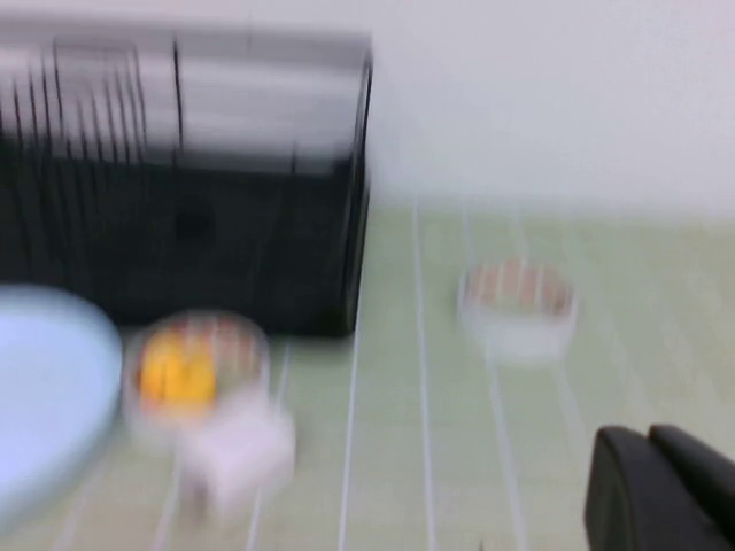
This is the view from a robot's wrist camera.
In this photo, of the spot at pixel x=644, y=339 and the rack at x=184, y=173, the one closer to the camera is the spot at pixel x=644, y=339.
The range from the camera to the spot at pixel x=300, y=208 is 65.7 cm.
The nearer to the camera, of the spot at pixel x=193, y=421 and the spot at pixel x=389, y=32, is the spot at pixel x=193, y=421.
The range offset of the spot at pixel x=512, y=79 beyond the spot at pixel x=580, y=335 is 12.2 cm.
The spot at pixel x=245, y=127 has a depth from the camera of 73.2 cm.
In the real scene, the spot at pixel x=193, y=421 and the spot at pixel x=644, y=339 are separated by 34.4 cm, point to point.
